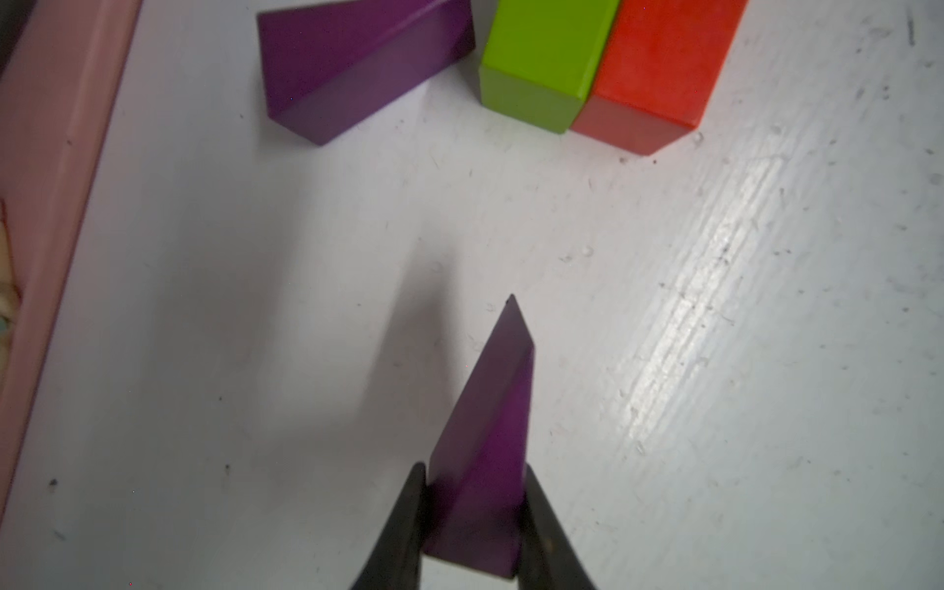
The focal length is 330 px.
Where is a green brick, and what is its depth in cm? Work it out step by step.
Location: (548, 35)
Endpoints: (490, 34), (595, 69)
Span in pixels = sqrt((595 - 490)^2 + (69 - 34)^2) = 111 px
Actual span: about 2.9 cm
Depth = focal length * actual span / span in pixels = 330 * 2.9 / 111 = 8.6 cm
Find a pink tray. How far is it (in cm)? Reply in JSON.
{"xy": [86, 58], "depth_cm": 12.2}
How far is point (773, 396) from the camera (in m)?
0.119
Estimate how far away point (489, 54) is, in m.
0.087
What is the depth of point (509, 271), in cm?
12.2
